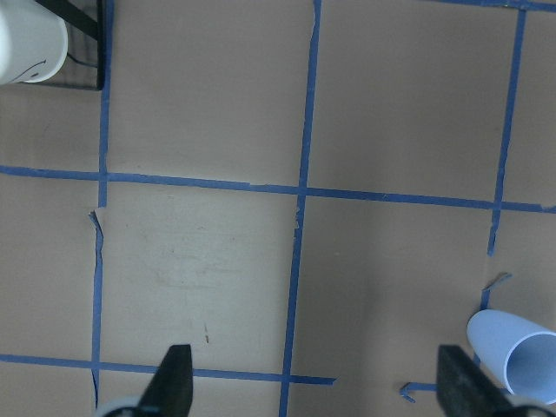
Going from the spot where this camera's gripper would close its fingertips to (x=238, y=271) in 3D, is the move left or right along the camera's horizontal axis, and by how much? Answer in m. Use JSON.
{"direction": "left", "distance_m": 0.066}

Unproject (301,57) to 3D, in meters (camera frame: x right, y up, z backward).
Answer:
(0.023, 0.177, -0.473)

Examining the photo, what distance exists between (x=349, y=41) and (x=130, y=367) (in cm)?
48.3

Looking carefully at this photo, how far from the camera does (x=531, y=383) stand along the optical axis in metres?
0.437

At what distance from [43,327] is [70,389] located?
3.41 inches

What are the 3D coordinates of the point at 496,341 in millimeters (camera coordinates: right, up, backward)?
(232, -145, -434)

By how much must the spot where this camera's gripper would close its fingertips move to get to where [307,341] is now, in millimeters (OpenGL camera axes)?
(21, -111, -347)

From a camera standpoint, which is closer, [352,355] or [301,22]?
[301,22]

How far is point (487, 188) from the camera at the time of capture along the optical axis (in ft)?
1.612

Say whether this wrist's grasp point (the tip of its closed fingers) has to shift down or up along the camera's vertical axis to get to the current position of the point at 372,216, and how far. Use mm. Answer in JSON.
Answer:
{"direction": "up", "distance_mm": 47}

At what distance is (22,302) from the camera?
1.632 ft

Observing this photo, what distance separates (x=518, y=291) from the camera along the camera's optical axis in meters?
0.505

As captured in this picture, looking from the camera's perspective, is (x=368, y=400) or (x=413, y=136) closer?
(x=413, y=136)

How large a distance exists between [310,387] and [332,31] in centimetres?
43.8

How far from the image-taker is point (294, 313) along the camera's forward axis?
503 millimetres

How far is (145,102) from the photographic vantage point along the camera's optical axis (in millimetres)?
476

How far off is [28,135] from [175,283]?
0.815 ft

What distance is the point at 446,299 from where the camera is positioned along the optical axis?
50.4 centimetres

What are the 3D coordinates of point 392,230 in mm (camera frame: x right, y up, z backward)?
(136, -28, -495)

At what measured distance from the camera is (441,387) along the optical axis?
14.2 centimetres

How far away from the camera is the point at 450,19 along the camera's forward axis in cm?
47.1

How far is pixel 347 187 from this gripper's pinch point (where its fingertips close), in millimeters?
346

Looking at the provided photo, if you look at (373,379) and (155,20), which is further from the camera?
(373,379)

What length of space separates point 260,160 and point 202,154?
6.9 centimetres

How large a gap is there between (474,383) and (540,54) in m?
0.497
